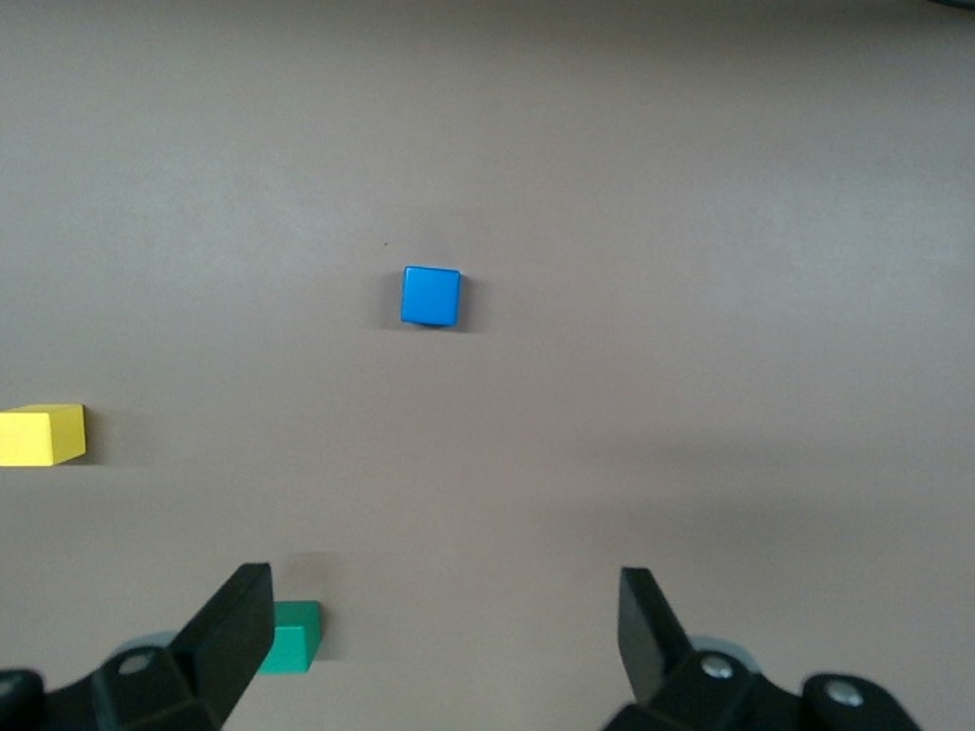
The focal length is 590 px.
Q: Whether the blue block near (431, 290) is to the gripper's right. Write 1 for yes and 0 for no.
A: 0
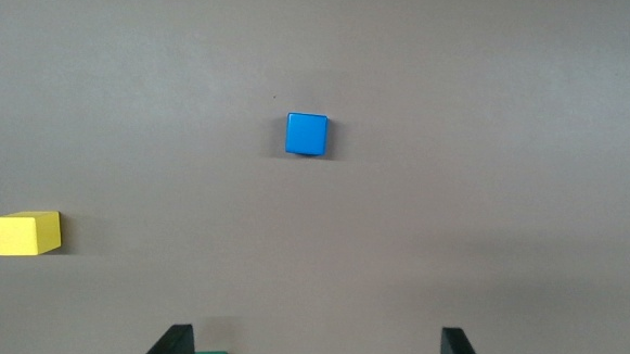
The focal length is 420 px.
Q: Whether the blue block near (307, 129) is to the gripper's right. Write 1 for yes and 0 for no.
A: 0
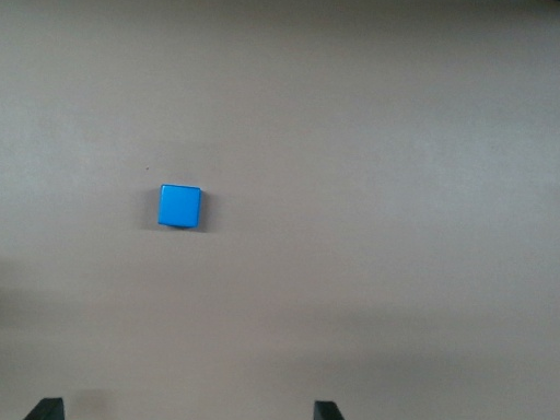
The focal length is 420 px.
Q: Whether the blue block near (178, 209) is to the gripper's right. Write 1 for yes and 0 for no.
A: 0
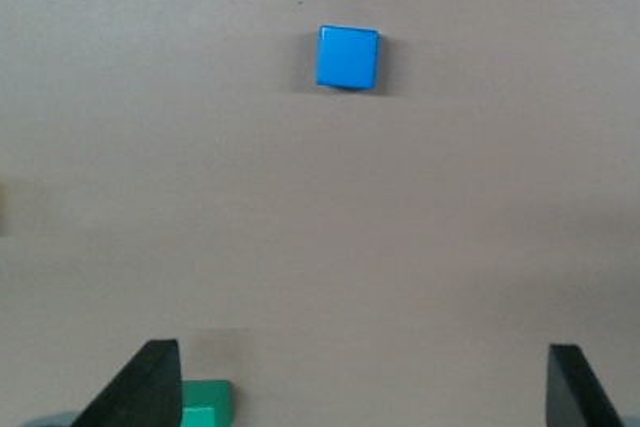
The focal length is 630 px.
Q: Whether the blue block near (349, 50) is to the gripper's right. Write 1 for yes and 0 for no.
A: 0
